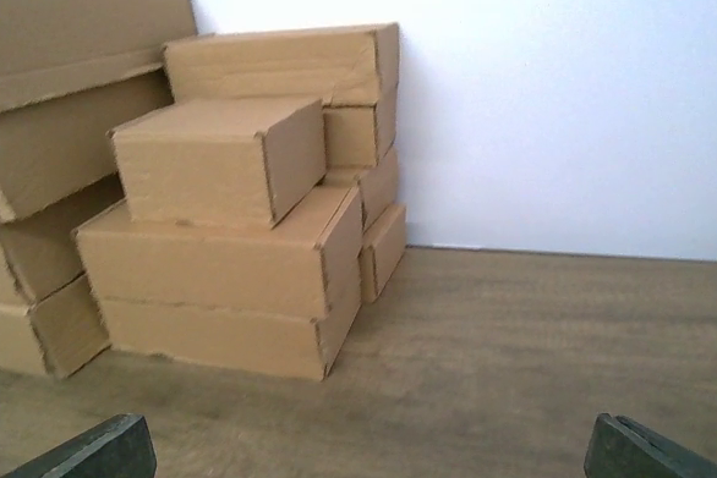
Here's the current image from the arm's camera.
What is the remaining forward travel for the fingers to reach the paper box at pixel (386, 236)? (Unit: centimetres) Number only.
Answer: 32.0
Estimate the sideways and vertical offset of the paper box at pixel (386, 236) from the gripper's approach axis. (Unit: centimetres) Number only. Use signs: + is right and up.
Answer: [1.6, -7.7]
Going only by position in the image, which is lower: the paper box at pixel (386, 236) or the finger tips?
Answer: the finger tips
